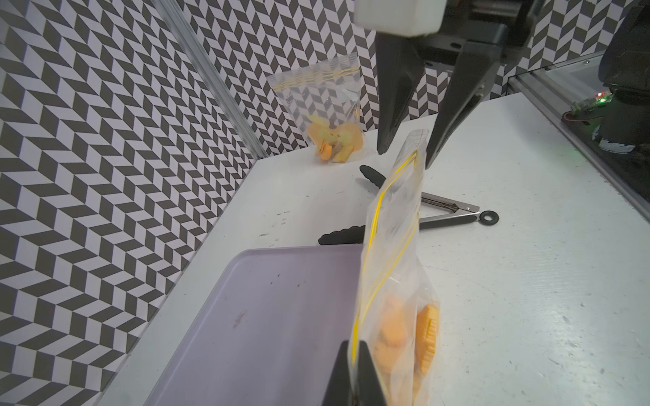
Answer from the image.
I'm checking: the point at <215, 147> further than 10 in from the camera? Yes.
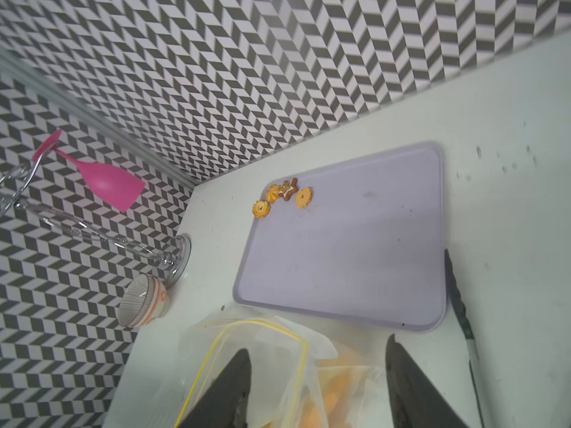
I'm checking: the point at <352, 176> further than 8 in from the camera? Yes.
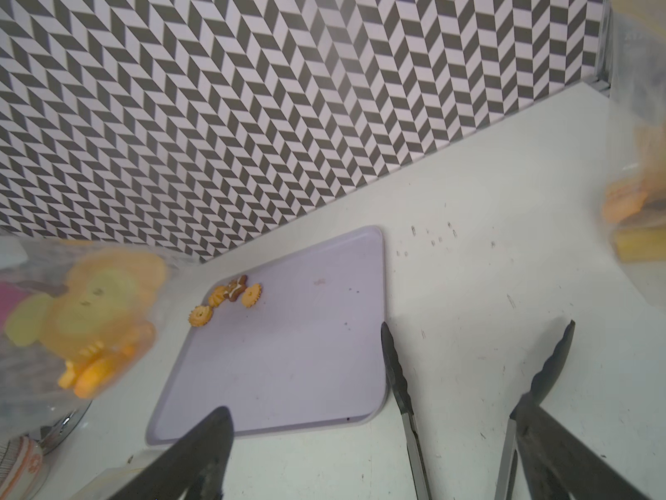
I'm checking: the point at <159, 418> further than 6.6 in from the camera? Yes.
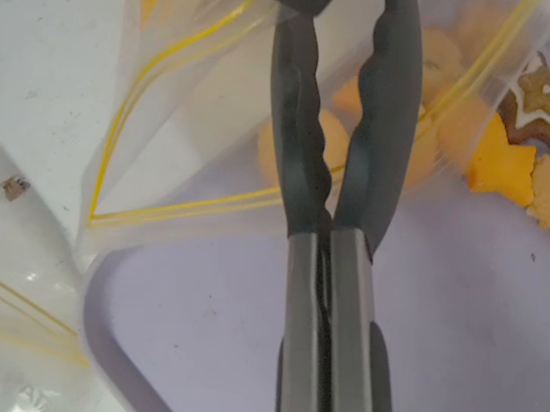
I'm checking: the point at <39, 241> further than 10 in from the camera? No.
